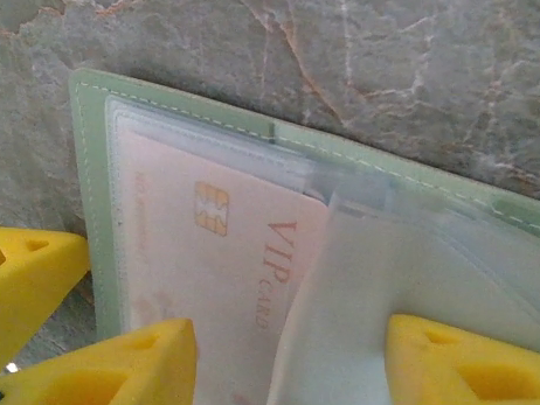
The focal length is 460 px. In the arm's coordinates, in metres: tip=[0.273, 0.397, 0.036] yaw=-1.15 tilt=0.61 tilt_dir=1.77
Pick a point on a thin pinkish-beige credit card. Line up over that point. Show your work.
Thin pinkish-beige credit card: at (220, 243)
Going straight down, the gripper lands at: (299, 324)
Error right in the picture ≈ -0.020 m
Error up in the picture ≈ 0.013 m
Picture right, in the arm's axes = (cos(yaw), sin(yaw)) = (cos(-1.15), sin(-1.15)) = (0.408, -0.913)
Picture up, in the arm's axes = (-sin(yaw), cos(yaw)) = (0.913, 0.408)
Move = error right × picture right + error up × picture up = -0.020 × (0.408, -0.913) + 0.013 × (0.913, 0.408) = (0.004, 0.024) m
Goal = tip + move = (0.273, 0.397) + (0.004, 0.024) = (0.277, 0.421) m
Length of the move = √(0.004² + 0.024²) = 0.024 m
Lined up already (within 0.02 m)? 0.024 ≥ 0.02, so no
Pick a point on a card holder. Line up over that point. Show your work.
Card holder: at (277, 232)
Going straight down, the gripper lands at: (299, 324)
Error right in the picture ≈ -0.005 m
Error up in the picture ≈ 0.020 m
Picture right, in the arm's axes = (cos(yaw), sin(yaw)) = (cos(-1.15), sin(-1.15)) = (0.408, -0.913)
Picture up, in the arm's axes = (-sin(yaw), cos(yaw)) = (0.913, 0.408)
Move = error right × picture right + error up × picture up = -0.005 × (0.408, -0.913) + 0.020 × (0.913, 0.408) = (0.016, 0.013) m
Goal = tip + move = (0.273, 0.397) + (0.016, 0.013) = (0.289, 0.410) m
Length of the move = √(0.016² + 0.013²) = 0.021 m
Lined up already (within 0.02 m)? 0.021 ≥ 0.02, so no
